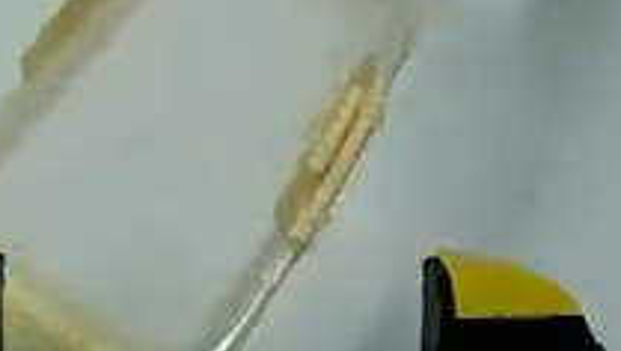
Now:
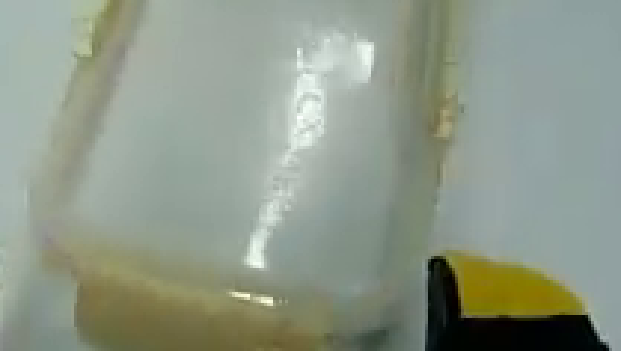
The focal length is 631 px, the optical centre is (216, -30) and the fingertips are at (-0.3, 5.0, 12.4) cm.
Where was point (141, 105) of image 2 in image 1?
[54, 140]
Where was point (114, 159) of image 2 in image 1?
[11, 180]
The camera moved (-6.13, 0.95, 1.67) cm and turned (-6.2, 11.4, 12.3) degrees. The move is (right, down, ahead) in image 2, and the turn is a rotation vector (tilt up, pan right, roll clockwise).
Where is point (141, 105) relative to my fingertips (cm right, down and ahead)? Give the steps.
Match in image 1: (54, 140)
Lens distortion: small
Corrected for the turn = (54, 140) rotated by (6.2, -11.4, -12.3) degrees = (-46, 123)
Parallax in x = -46 - 141 = -187 px
Pixels from centre = -46 - 216 = -262 px
Depth = (focal length × move right - pixels from centre × move ahead) / parallax = (631 × (-6.13) - (-262) × 1.67) / (-187) = (-3868.03 - (-437.54)) / (-187) = -3430.49 / (-187) = 18.3 cm
Right of the camera = (x - centre x) × depth / focal length = (141 - 216) × 18.3 / 631 = -2.2 cm
Down from the camera = (y - centre y) × depth / focal length = (105 - (-30)) × 18.3 / 631 = 3.9 cm
From the fingertips = (right, down, depth) - fingertips = (-2.2, 3.9, 18.3) - (-0.3, 5.0, 12.4) = (-1.9, -1.1, 5.9) cm
Between the fingers? no
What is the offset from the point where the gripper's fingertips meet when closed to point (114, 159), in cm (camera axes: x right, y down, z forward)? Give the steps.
Match in image 1: (11, 180)
Lens distortion: large, but it has little effect on this depth
Corrected for the turn = (11, 180) rotated by (6.2, -11.4, -12.3) degrees = (-82, 174)
Parallax in x = -82 - 114 = -196 px
Pixels from centre = -82 - 216 = -298 px
Depth = (focal length × move right - pixels from centre × move ahead) / parallax = (631 × (-6.13) - (-298) × 1.67) / (-196) = (-3868.03 - (-497.66)) / (-196) = -3370.37 / (-196) = 17.2 cm
Right of the camera ≈ -2.9 cm
Down from the camera ≈ 5.4 cm
From the fingertips = (right, down, depth) - fingertips = (-2.9, 5.4, 17.2) - (-0.3, 5.0, 12.4) = (-2.6, 0.4, 4.8) cm
Between the fingers? no
